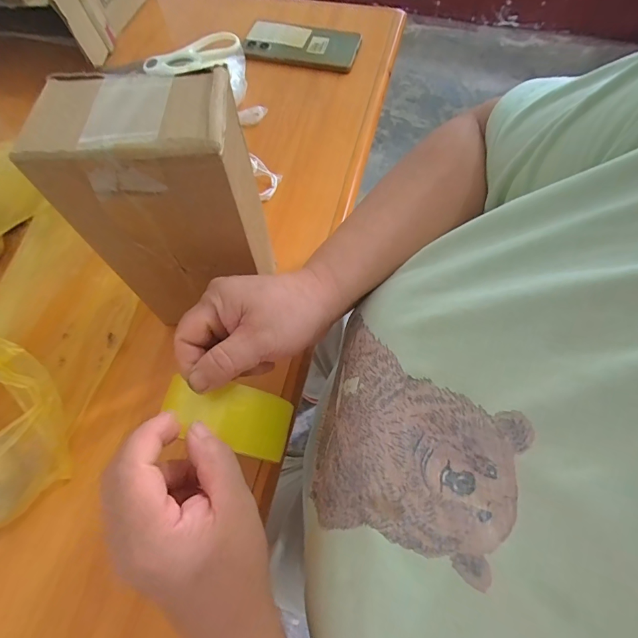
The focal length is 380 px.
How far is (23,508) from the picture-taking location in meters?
0.29

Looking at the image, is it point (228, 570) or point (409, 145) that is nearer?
point (228, 570)

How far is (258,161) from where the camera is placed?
43.4 centimetres

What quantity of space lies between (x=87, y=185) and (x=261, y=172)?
9.96 inches

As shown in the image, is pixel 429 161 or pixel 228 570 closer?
pixel 228 570

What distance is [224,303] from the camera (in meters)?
0.23

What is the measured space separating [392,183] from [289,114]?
0.28m

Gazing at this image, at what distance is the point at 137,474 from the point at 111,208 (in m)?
0.15

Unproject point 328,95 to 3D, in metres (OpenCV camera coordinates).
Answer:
(0.012, -0.299, 0.507)

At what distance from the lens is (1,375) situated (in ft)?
0.95

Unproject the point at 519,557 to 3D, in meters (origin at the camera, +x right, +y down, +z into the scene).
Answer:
(0.078, 0.093, 0.147)

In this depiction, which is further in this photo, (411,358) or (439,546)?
(411,358)

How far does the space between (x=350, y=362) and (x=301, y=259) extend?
17.8 centimetres

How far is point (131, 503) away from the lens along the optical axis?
0.17 metres

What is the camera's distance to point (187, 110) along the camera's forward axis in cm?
20.8

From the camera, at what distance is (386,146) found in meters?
1.39

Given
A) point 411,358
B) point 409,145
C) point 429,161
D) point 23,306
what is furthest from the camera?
point 409,145

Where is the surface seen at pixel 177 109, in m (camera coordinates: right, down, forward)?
(-0.078, -0.116, 0.209)

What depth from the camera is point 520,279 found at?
0.18 meters

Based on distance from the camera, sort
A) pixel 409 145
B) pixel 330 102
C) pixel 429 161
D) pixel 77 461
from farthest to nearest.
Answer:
1. pixel 409 145
2. pixel 330 102
3. pixel 77 461
4. pixel 429 161

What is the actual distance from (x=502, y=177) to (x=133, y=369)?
1.150ft

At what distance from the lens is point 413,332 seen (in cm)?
21.7

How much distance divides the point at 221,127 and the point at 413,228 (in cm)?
14.1
